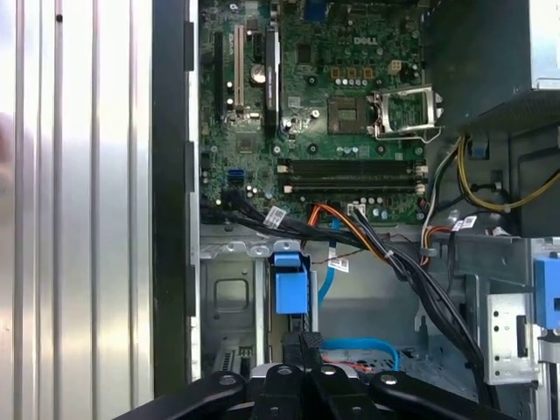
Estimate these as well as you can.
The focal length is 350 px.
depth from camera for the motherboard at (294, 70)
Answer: roughly 37.5 cm
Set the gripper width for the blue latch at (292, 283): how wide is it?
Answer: roughly 2.1 cm
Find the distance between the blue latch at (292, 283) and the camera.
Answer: roughly 22.8 cm
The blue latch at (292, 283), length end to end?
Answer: roughly 4.0 cm
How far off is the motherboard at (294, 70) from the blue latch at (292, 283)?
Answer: roughly 25.1 cm
